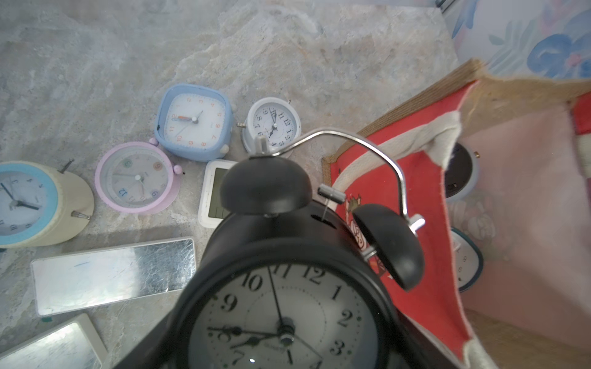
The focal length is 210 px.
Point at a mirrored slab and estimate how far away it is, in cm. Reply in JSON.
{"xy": [111, 273], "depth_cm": 23.9}
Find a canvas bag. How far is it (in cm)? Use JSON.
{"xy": [425, 179], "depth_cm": 13.8}
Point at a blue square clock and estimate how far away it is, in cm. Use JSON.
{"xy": [194, 123], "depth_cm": 28.1}
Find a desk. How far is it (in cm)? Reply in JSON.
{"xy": [287, 47], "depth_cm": 38.0}
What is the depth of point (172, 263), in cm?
25.6
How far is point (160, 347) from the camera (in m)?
0.066
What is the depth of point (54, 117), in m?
0.267
